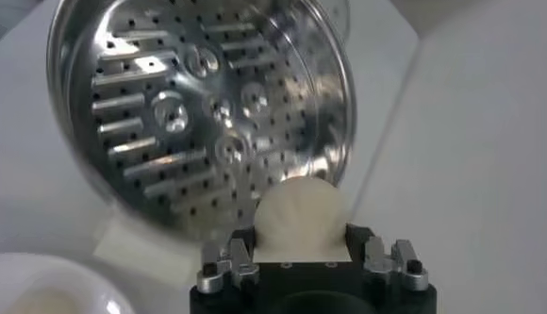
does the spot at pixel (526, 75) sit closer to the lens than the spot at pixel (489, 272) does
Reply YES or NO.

NO.

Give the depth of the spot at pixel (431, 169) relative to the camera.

55.3 centimetres.

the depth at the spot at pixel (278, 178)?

39.1 centimetres.

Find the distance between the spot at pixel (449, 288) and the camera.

42.1 centimetres.

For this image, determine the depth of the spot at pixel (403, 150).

63.1 centimetres.

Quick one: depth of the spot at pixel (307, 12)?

36.2 centimetres.

